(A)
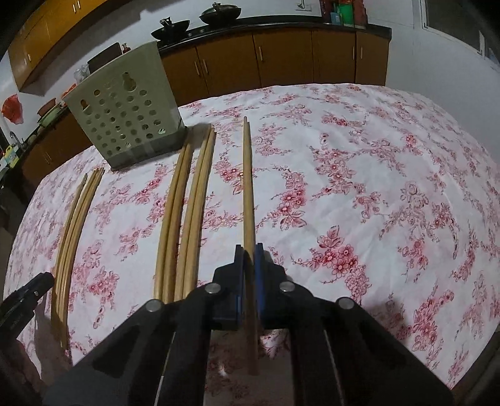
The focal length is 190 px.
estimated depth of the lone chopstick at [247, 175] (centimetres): 17.7
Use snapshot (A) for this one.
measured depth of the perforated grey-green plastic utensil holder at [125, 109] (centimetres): 17.0
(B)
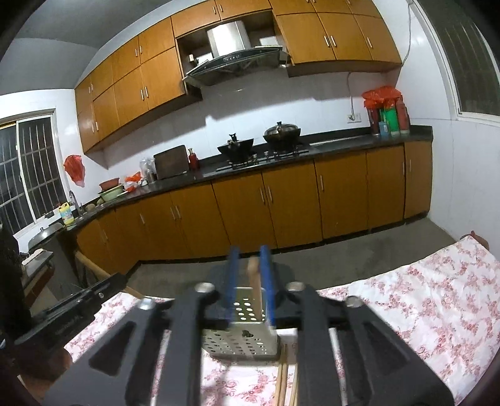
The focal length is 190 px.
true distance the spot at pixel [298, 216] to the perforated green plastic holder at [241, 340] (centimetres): 125.1
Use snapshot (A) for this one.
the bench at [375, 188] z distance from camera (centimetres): 14.7
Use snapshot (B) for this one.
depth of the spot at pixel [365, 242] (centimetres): 133.5
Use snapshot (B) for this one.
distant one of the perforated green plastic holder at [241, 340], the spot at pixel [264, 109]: spot at pixel [264, 109]
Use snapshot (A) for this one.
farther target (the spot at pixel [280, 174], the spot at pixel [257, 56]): spot at pixel [257, 56]
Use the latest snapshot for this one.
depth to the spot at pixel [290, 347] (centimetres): 26.1
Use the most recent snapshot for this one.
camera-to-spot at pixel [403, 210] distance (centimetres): 126.0
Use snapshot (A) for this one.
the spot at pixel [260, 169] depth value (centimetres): 18.2
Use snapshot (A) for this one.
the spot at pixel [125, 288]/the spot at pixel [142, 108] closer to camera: spot at pixel [125, 288]
